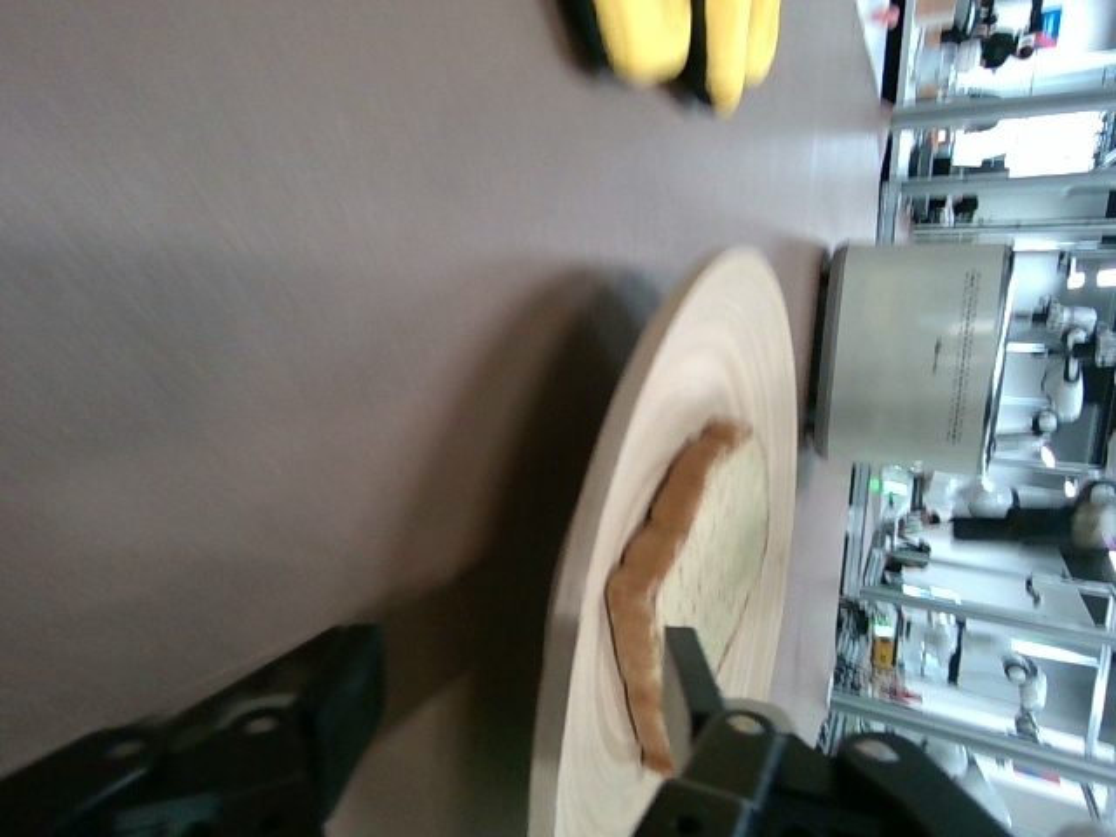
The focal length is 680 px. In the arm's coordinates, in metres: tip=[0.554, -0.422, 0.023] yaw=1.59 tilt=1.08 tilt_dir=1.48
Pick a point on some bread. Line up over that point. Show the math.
Bread: at (691, 562)
Spot straight below the gripper: (521, 681)
Gap right in the image ≈ 0.119 m
Gap up in the image ≈ -0.011 m (measured parallel to the ground, though from here the point appears above the landing spot)
Image right, in the arm's axes = (cos(yaw), sin(yaw)) = (cos(1.59), sin(1.59)) = (-0.019, 1.000)
Image up, in the arm's axes = (-sin(yaw), cos(yaw)) = (-1.000, -0.019)
Move = gap right × image right + gap up × image up = 0.119 × (-0.019, 1.000) + (-0.011) × (-1.000, -0.019) = (0.009, 0.119) m
Target = tip + move = (0.554, -0.422) + (0.009, 0.119) = (0.563, -0.303) m
Length of the move = √(0.009² + 0.119²) = 0.119 m
Lined up to begin with (within 0.02 m)? 0.119 ≥ 0.02, so no
